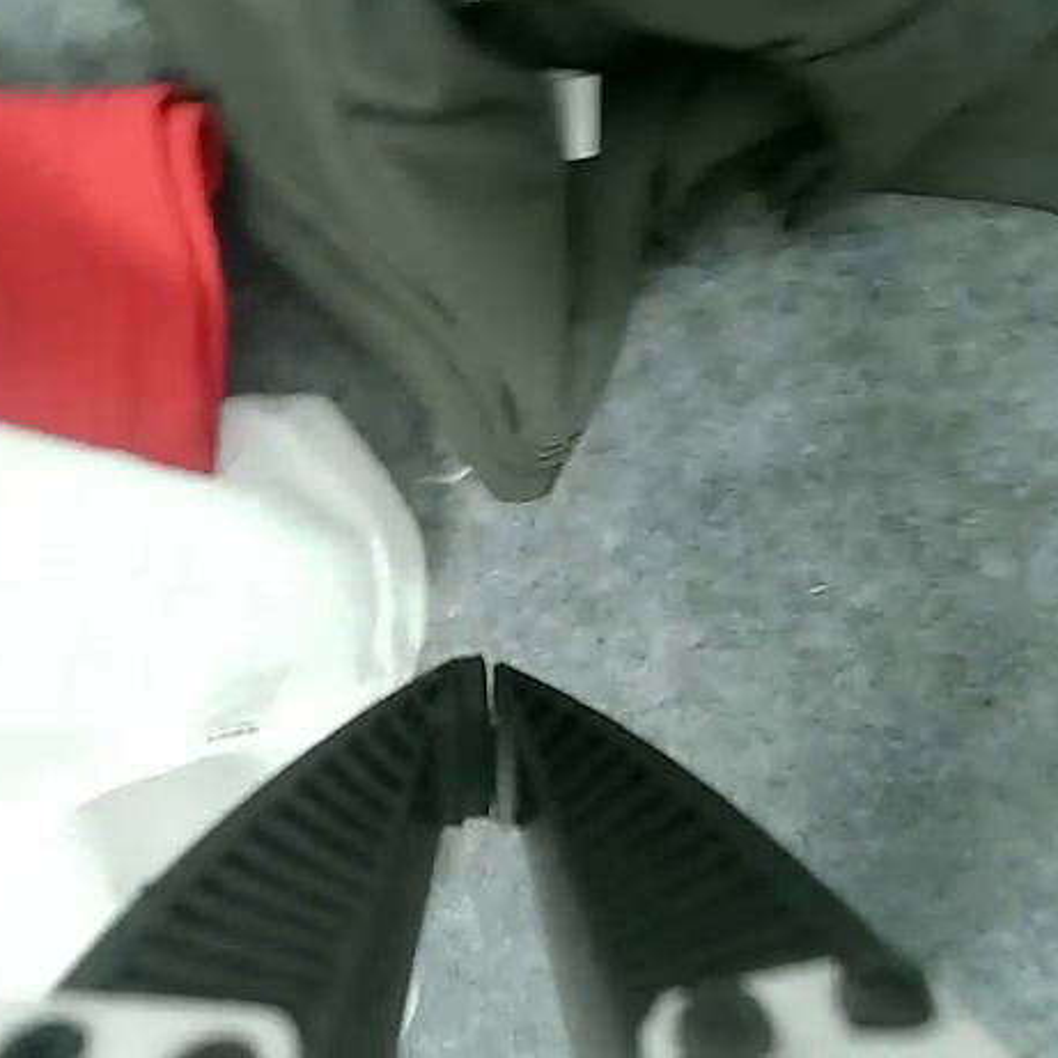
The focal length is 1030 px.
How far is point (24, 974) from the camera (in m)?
0.16
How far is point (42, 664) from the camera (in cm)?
15.2
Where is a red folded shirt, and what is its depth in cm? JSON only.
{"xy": [14, 258], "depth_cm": 18.1}
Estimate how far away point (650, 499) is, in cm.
22.6
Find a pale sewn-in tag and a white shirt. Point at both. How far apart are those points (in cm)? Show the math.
Pale sewn-in tag: at (574, 113), depth ≈ 17.3 cm
White shirt: at (51, 623), depth ≈ 15.2 cm
Offset in the image plane ≈ 11.3 cm
Depth offset = 17.3 - 15.2 = 2.1 cm
Total distance = sqrt(offset in the image plane^2 + depth offset^2) = sqrt(11.3^2 + 2.1^2) = 11.5 cm
